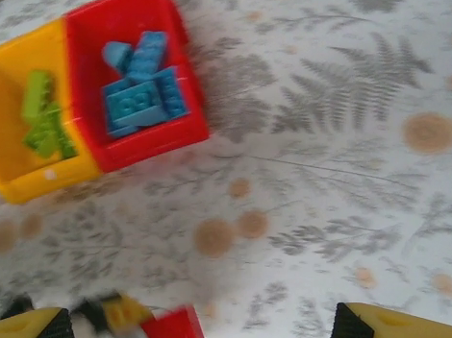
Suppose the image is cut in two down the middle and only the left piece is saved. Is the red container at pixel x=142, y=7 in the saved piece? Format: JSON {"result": "yes"}
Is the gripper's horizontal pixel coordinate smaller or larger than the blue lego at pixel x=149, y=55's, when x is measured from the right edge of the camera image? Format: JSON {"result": "smaller"}
